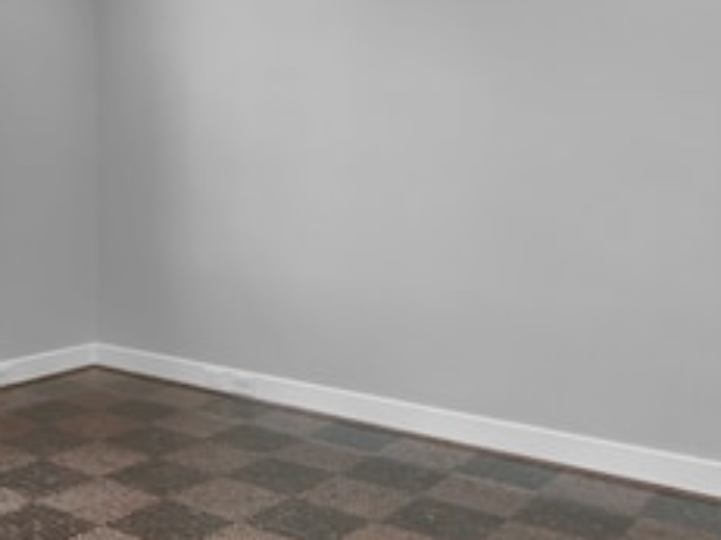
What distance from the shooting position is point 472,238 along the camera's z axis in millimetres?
4398

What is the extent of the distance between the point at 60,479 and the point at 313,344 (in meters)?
1.57

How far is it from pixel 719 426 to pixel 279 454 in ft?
5.44

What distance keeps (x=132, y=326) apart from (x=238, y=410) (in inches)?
38.8

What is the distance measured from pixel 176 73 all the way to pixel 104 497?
2498 millimetres

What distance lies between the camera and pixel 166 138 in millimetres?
5166

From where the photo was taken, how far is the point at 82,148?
533 centimetres

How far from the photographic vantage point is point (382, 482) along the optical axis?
3968 mm

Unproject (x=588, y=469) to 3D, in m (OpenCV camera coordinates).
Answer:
(0.85, 0.78, 4.26)

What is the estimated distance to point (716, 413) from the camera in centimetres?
404

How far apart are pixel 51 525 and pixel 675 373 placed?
2433mm

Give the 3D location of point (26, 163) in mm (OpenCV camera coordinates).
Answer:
(-1844, -582, 4953)

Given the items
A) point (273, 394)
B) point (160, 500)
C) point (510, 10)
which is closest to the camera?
point (160, 500)

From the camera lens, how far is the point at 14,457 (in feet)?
12.7

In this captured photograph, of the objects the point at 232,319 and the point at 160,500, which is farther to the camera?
the point at 232,319

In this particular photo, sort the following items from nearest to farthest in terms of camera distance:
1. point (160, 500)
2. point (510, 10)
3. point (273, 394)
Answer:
1. point (160, 500)
2. point (510, 10)
3. point (273, 394)

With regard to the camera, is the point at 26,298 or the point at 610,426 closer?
the point at 610,426

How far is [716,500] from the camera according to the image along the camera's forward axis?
4.04 metres

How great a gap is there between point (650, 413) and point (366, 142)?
5.30 feet

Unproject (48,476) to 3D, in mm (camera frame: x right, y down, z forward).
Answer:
(-1256, 840, 3700)

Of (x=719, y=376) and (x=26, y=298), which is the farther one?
(x=26, y=298)

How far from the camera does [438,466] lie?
165 inches

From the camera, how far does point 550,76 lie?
13.7 feet
